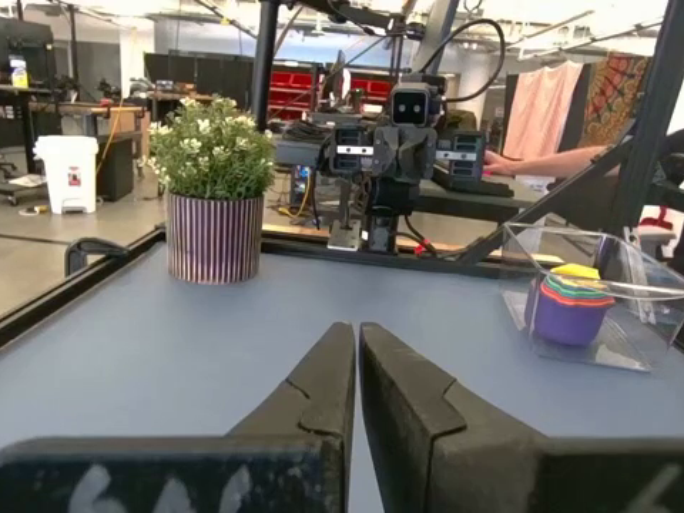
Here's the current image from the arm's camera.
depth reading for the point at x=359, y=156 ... 58.9 cm.
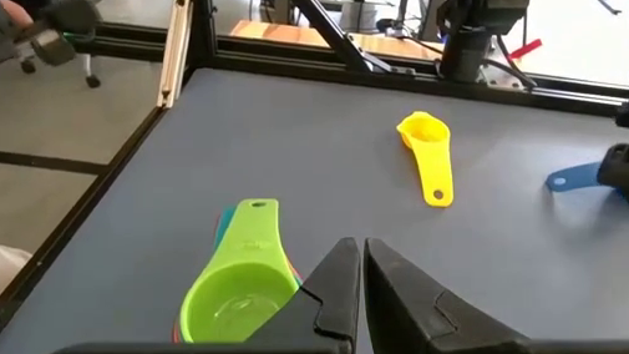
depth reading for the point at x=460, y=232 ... 36.6 cm.
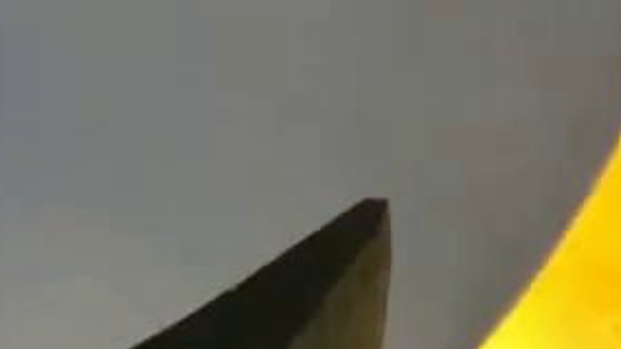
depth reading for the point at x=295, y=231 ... 17.6 cm.
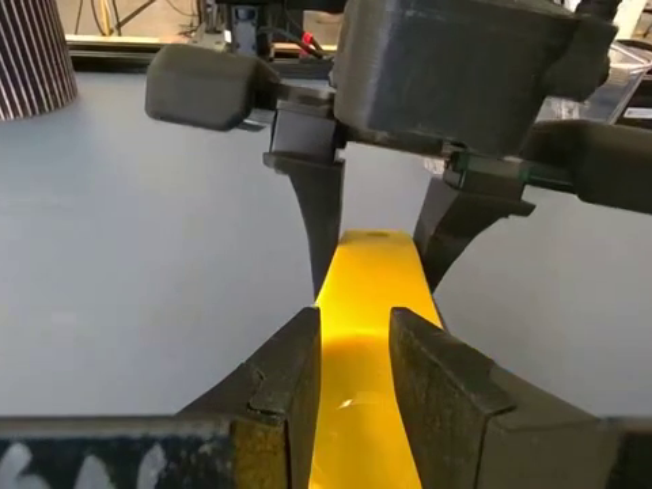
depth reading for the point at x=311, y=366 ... 8.1 cm.
